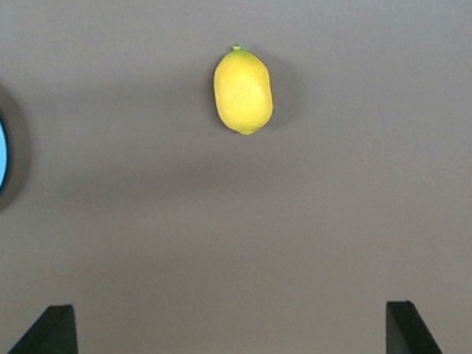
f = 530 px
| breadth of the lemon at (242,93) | 6cm |
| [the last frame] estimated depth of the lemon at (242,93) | 54cm |
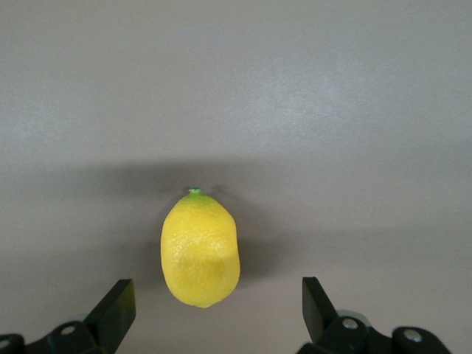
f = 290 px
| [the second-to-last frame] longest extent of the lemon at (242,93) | 10cm |
